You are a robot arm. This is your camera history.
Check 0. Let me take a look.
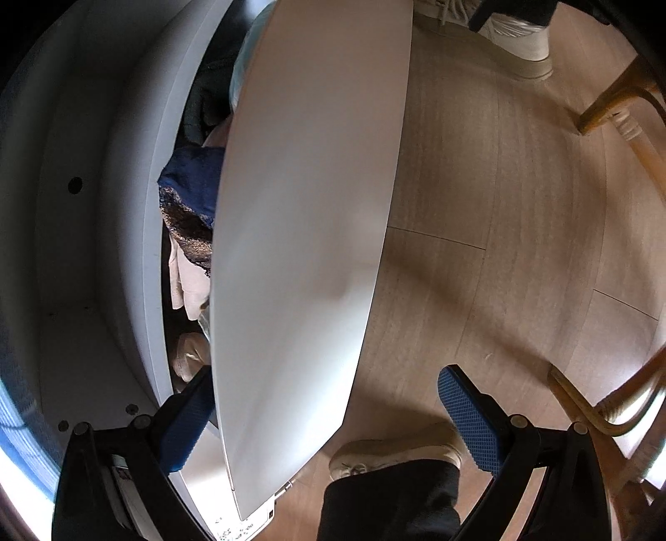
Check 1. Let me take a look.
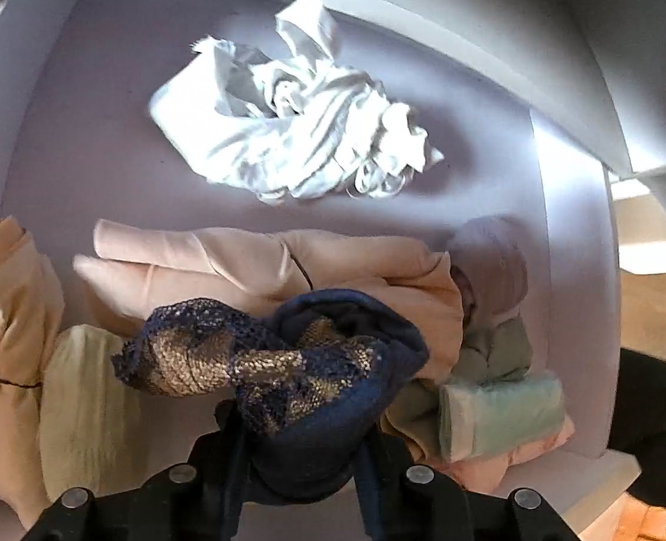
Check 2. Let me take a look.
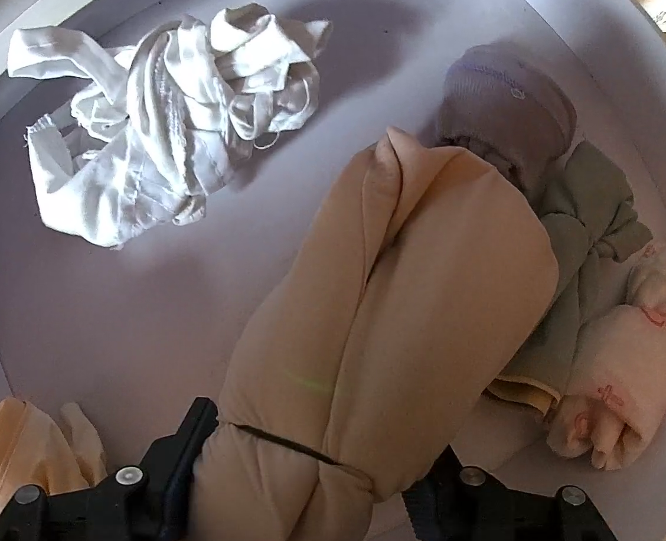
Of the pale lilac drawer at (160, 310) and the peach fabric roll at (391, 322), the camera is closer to the peach fabric roll.
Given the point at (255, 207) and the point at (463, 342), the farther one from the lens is the point at (255, 207).
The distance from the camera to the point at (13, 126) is 205 millimetres.
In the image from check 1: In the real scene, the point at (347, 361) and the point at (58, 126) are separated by 228 millimetres, point to point.
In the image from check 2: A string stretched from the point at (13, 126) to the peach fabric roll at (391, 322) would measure 342 millimetres.
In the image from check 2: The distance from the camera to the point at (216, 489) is 68 millimetres.
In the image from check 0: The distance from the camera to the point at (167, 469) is 51 millimetres.
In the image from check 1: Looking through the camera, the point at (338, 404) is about 75 millimetres away.
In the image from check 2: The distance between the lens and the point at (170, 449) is 76 millimetres.
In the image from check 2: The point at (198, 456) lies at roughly 75 millimetres from the camera.
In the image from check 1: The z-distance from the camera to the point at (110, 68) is 183 millimetres.
